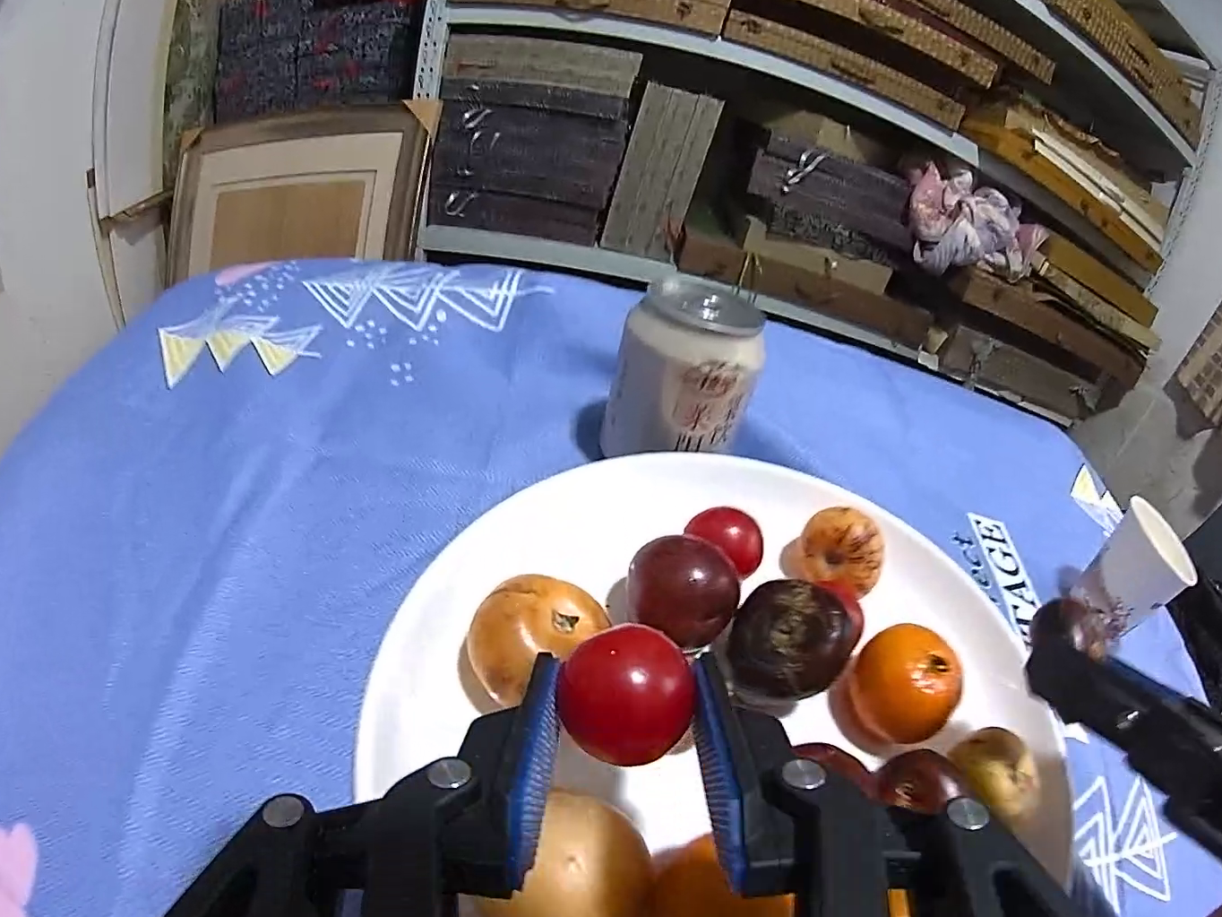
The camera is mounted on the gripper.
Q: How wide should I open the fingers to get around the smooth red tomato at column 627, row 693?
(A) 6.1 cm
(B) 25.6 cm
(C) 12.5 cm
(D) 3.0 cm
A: D
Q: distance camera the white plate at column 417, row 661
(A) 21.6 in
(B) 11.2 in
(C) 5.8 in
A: C
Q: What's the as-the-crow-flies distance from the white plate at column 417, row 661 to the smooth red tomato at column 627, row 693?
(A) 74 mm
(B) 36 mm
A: A
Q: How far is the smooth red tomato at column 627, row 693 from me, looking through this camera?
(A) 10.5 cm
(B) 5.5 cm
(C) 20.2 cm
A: A
